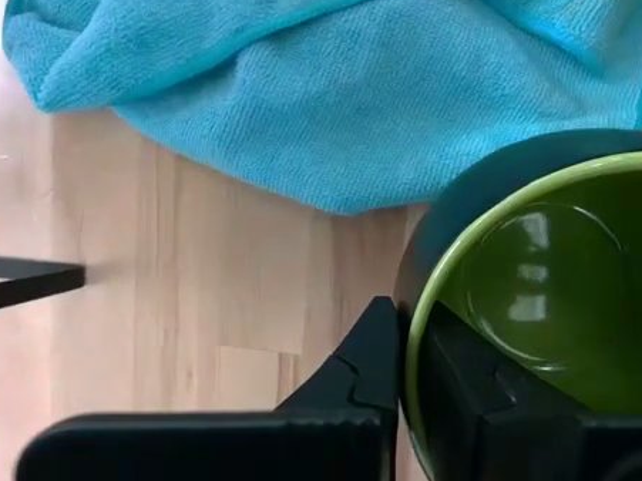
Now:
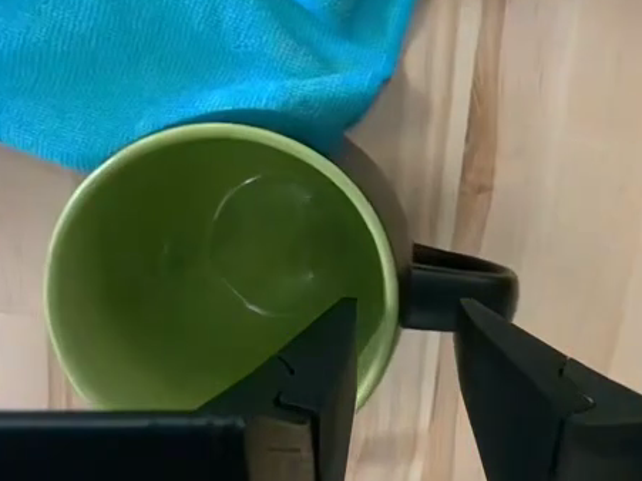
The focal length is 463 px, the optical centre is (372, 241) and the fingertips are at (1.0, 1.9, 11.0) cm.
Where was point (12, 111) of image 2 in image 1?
[282, 159]
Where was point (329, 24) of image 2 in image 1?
[588, 64]
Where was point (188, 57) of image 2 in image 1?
[448, 102]
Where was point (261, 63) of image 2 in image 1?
[516, 104]
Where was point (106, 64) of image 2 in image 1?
[371, 111]
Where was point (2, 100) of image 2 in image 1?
[274, 148]
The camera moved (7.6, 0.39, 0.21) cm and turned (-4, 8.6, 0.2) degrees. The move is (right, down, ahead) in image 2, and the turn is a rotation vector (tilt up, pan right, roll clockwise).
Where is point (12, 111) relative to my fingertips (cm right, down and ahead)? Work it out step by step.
In image 1: (282, 159)
Lens distortion: small
With the camera's turn undone = (282, 159) rotated by (4, -8.6, -0.2) degrees = (205, 121)
Disparity in x = 205 − 12 = 193 px
Pixels from centre = 205 − 372 = -167 px
Depth = (focal length × move right − pixels from centre × move ahead) ÷ disparity = (463 × 7.6 − (-167) × 0.21) ÷ 193 = (3518.8 − (-35.07)) ÷ 193 = 3553.87 ÷ 193 = 18.4 cm
Right of the camera ≈ -14.5 cm
Down from the camera ≈ -5.2 cm
From the fingertips = (right, down, depth) − fingertips = (-14.5, -5.2, 18.4) − (1.0, 1.9, 11.0) = (-15.5, -7.1, 7.4) cm
Between the fingers? no
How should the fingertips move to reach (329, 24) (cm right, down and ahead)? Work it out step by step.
In image 1: (588, 64)
Lens distortion: small
With the camera's turn undone = (588, 64) rotated by (4, -8.6, -0.2) degrees = (513, 36)
Disparity in x = 513 − 329 = 184 px
Pixels from centre = 513 − 372 = 141 px
Depth = (focal length × move right − pixels from centre × move ahead) ÷ disparity = (463 × 7.6 − 141 × 0.21) ÷ 184 = (3518.8 − 29.61) ÷ 184 = 3489.19 ÷ 184 = 19.0 cm
Right of the camera = (x − centre x) × depth ÷ focal length = (329 − 372) × 19.0 ÷ 463 = -1.8 cm
Down from the camera = (y − centre y) × depth ÷ focal length = (24 − 241) × 19.0 ÷ 463 = -8.9 cm
From the fingertips = (right, down, depth) − fingertips = (-1.8, -8.9, 19.0) − (1.0, 1.9, 11.0) = (-2.8, -10.8, 8.0) cm
Between the fingers? no
